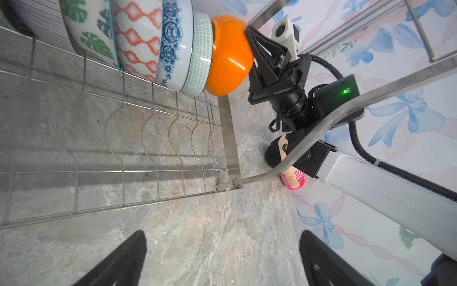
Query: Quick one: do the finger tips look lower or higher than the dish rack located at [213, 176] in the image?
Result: Lower
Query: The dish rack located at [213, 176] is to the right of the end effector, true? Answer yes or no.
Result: No
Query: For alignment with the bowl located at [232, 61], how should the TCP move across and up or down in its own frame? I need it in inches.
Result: Right 0.5 inches, up 3.4 inches
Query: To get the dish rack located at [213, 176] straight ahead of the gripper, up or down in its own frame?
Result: Down
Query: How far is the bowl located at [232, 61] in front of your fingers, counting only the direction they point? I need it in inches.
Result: Approx. 7.6 inches
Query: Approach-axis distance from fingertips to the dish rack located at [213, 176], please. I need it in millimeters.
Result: Approx. 210 millimeters
